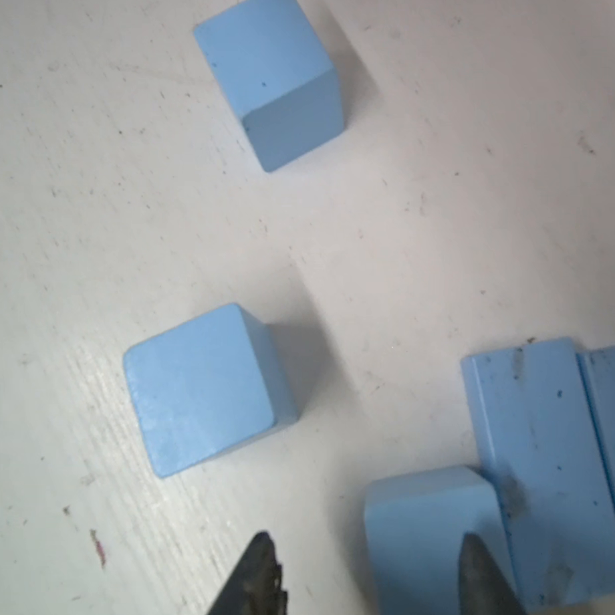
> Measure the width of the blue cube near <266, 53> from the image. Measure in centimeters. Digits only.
2.9
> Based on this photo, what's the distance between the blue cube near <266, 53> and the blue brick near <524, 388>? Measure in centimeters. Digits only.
11.0
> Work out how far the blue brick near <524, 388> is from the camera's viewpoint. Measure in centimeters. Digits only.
12.3
